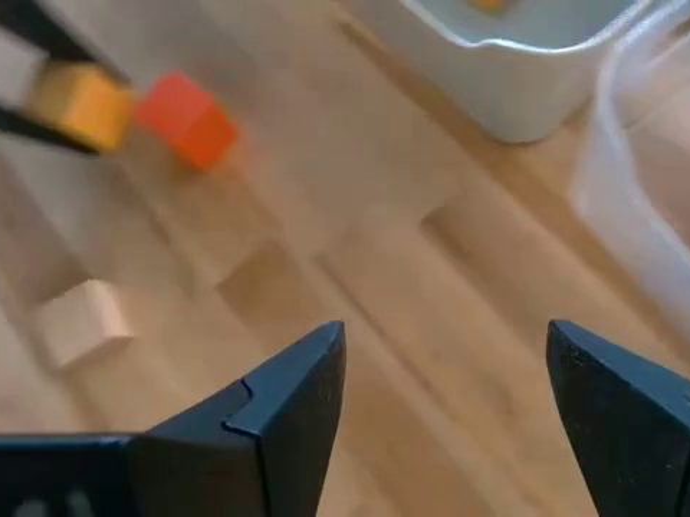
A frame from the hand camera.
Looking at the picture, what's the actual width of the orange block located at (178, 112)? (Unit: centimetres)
2.9 centimetres
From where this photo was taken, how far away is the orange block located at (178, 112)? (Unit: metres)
0.212 metres
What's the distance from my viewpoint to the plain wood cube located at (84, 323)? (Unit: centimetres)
21.2 centimetres
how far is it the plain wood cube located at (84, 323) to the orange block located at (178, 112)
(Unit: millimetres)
106 millimetres
